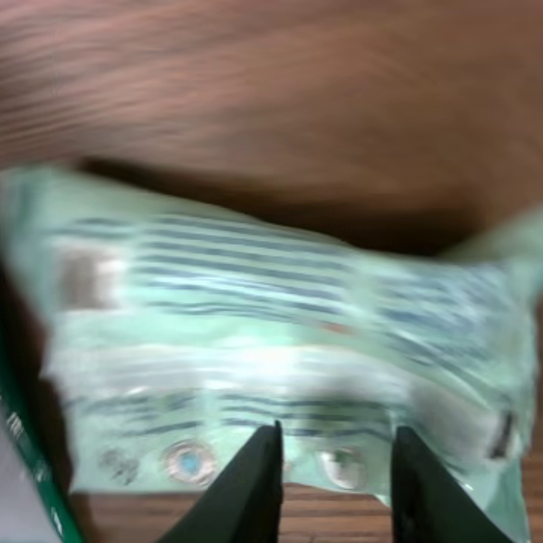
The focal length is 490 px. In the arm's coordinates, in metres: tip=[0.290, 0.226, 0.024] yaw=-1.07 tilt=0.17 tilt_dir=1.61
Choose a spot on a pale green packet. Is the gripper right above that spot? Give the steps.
Pale green packet: pixel (236, 325)
Spot straight below the gripper: (343, 413)
Error right in the picture ~ -0.023 m
Error up in the picture ~ 0.020 m
Picture right, in the arm's axes = (cos(yaw), sin(yaw)) = (cos(-1.07), sin(-1.07)) = (0.480, -0.877)
Picture up, in the arm's axes = (-sin(yaw), cos(yaw)) = (0.877, 0.480)
Move = error right * picture right + error up * picture up = -0.023 * (0.480, -0.877) + 0.020 * (0.877, 0.480) = (0.007, 0.030) m
New position = tip + move = (0.290, 0.226) + (0.007, 0.030) = (0.297, 0.256) m
Length of the move = sqrt(0.007**2 + 0.030**2) = 0.031 m
Lined up (within 0.02 m)? 0.031 >= 0.02, so no
